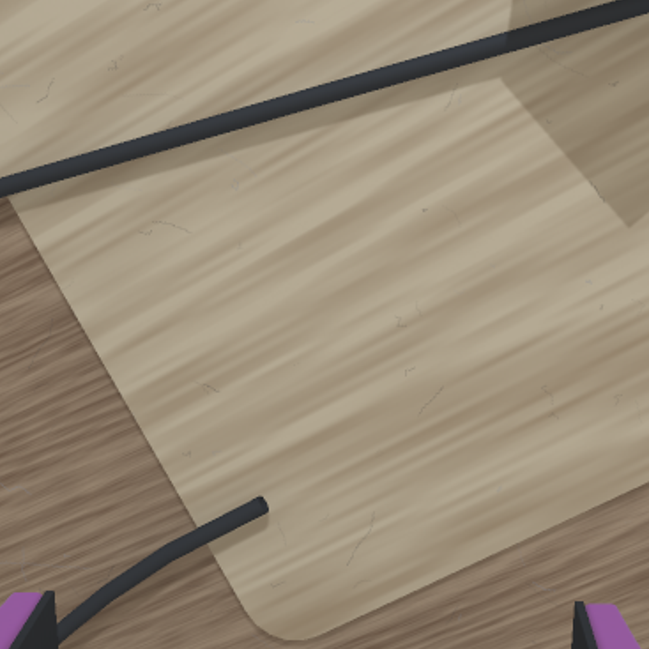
Which way should I jog the tool to line it up with the spot at column 441, row 87, left or right?
Answer: Right
How far must I push the gripper forward so the fingertips line up with the spot at column 441, row 87?
Answer: Roughly 114mm
